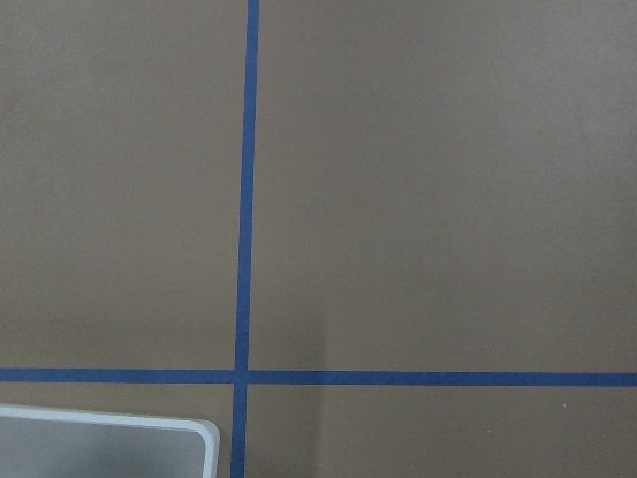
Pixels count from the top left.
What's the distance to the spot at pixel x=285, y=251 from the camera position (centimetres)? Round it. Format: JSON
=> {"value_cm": 42}
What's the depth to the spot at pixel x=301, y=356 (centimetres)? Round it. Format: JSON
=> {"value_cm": 40}
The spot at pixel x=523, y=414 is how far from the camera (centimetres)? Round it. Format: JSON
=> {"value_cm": 40}
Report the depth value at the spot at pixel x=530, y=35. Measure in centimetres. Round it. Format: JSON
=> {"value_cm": 47}
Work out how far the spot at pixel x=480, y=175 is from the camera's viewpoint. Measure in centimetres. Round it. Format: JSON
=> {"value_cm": 44}
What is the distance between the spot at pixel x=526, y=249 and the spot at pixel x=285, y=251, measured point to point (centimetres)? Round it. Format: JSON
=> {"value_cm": 19}
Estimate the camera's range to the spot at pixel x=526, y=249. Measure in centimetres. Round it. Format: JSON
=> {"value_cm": 43}
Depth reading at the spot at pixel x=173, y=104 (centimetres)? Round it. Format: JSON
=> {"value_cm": 44}
